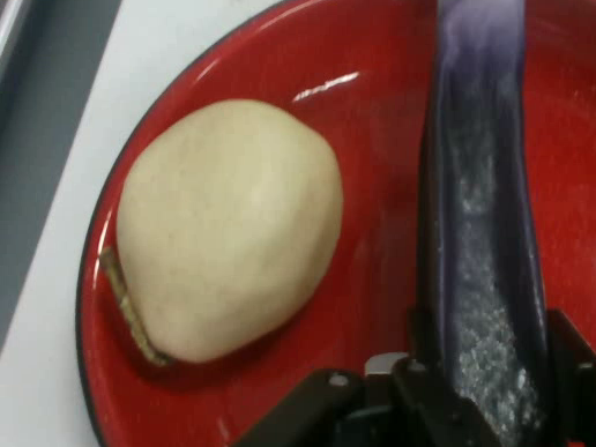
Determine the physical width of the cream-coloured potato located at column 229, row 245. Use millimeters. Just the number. 84
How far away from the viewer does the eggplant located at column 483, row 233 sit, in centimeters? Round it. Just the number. 19
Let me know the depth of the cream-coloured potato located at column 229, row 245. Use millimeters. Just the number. 211
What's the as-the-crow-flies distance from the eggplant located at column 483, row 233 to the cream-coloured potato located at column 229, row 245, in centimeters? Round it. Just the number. 8
